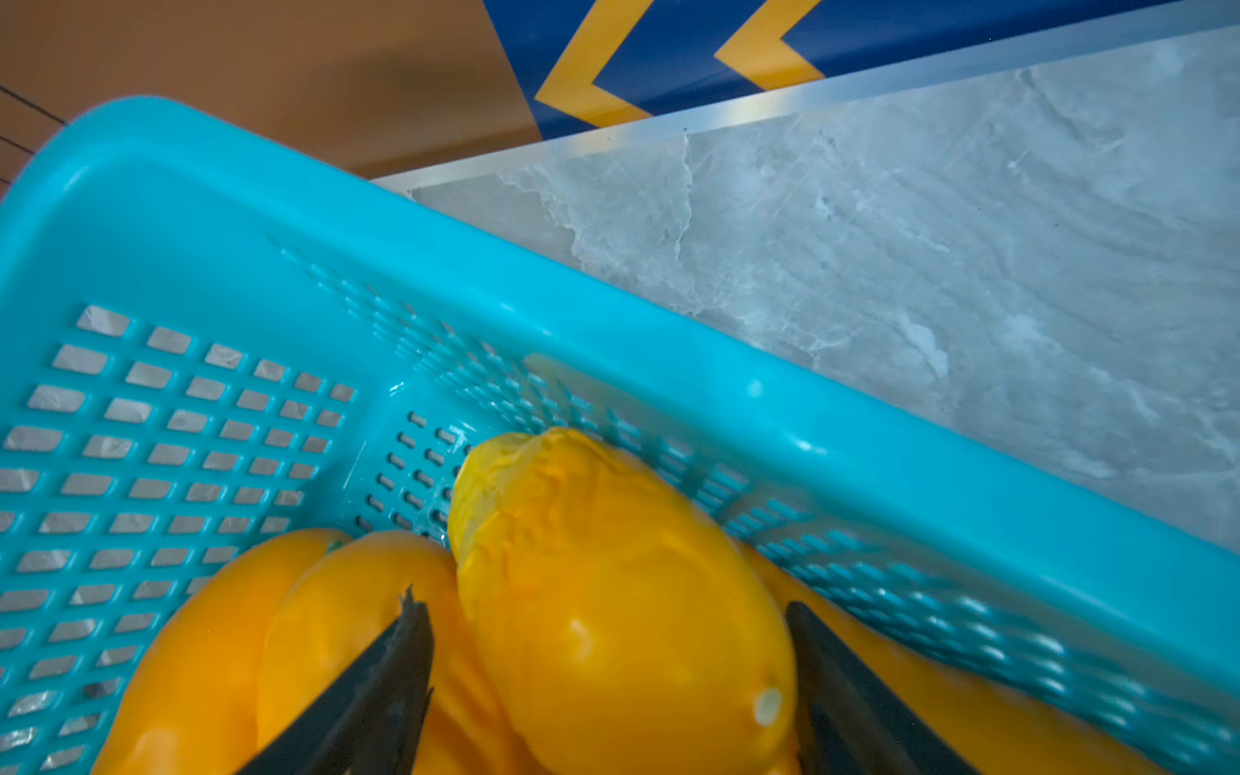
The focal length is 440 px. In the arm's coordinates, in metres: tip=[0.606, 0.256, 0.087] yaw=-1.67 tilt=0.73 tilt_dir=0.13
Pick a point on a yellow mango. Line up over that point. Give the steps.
Yellow mango: at (624, 557)
Spot straight below the gripper: (609, 626)
Gap right in the picture ≈ 0.007 m
Gap up in the picture ≈ 0.016 m
Picture right, in the arm's axes = (cos(yaw), sin(yaw)) = (cos(-1.67), sin(-1.67)) = (-0.099, -0.995)
Picture up, in the arm's axes = (-sin(yaw), cos(yaw)) = (0.995, -0.099)
Move = gap right × picture right + gap up × picture up = 0.007 × (-0.099, -0.995) + 0.016 × (0.995, -0.099) = (0.015, -0.009) m
Target = tip + move = (0.606, 0.256) + (0.015, -0.009) = (0.621, 0.247) m
Length of the move = √(0.015² + (-0.009)²) = 0.017 m
Already lined up (within 0.02 m)? 0.017 < 0.02, so yes
